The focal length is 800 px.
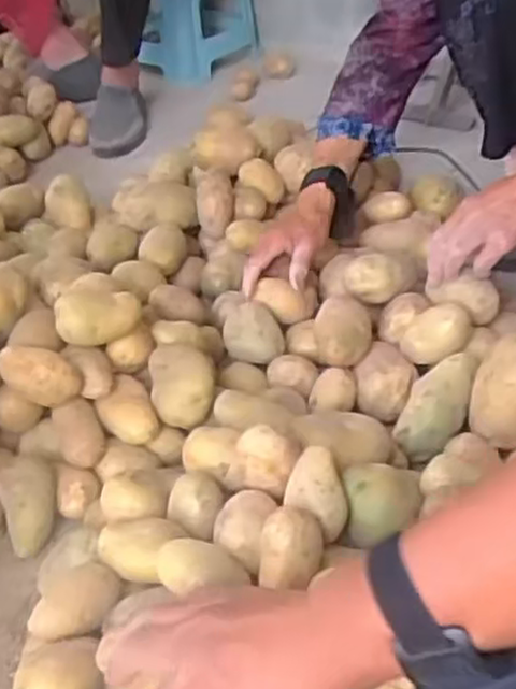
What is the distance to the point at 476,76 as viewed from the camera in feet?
3.354

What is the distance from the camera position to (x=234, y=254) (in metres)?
1.075

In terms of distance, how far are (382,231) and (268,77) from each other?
0.795 metres

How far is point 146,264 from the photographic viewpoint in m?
1.011

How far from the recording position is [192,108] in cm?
177.0

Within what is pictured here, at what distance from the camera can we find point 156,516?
674mm

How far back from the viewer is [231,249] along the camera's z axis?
107.8 centimetres

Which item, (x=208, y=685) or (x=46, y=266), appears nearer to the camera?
(x=208, y=685)

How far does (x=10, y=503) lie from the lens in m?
0.728

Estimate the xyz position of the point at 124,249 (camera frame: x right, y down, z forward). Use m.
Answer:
(-0.182, -0.127, 1.072)

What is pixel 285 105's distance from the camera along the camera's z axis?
68.35 inches

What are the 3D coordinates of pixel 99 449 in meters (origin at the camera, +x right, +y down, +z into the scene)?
(-0.156, 0.103, 0.769)

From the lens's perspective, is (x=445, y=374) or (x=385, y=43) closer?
(x=445, y=374)

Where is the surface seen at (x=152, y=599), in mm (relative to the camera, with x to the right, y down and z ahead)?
(-80, 191, 591)

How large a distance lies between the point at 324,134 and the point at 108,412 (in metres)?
0.466

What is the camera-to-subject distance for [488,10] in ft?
3.052

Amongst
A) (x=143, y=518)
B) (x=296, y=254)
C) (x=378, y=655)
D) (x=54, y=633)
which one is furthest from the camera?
(x=296, y=254)

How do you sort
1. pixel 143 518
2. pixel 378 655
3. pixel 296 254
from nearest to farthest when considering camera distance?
pixel 378 655 → pixel 143 518 → pixel 296 254

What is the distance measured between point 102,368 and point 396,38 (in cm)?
56.4

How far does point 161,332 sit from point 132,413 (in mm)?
114

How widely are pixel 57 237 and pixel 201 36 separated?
100.2 cm

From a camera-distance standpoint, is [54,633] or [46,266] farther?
[46,266]

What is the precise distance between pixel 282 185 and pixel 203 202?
131 mm
